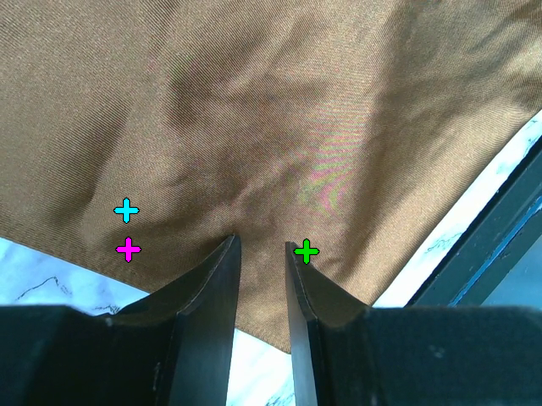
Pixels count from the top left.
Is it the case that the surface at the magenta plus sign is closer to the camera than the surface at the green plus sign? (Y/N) Y
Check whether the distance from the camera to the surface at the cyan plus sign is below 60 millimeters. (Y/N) N
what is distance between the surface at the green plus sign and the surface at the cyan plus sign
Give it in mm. 92 millimeters
